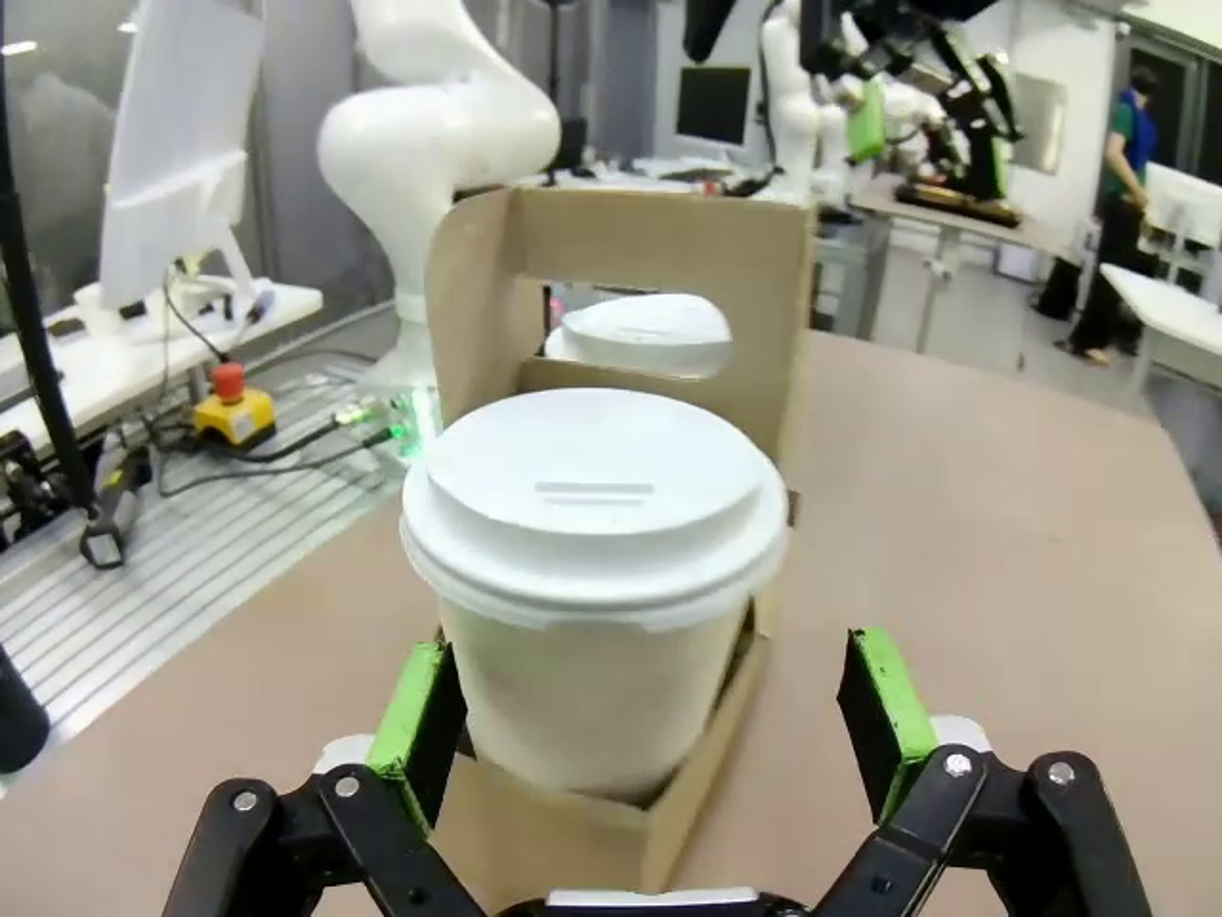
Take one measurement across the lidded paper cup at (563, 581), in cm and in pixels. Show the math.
Real span ≈ 10.5 cm
Endpoints: (486, 753), (650, 393)
Apparent span = √((650 - 486)² + (753 - 393)²) = 396 px
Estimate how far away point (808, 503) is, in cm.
45.7
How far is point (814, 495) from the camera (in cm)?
46.3
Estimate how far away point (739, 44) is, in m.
5.304
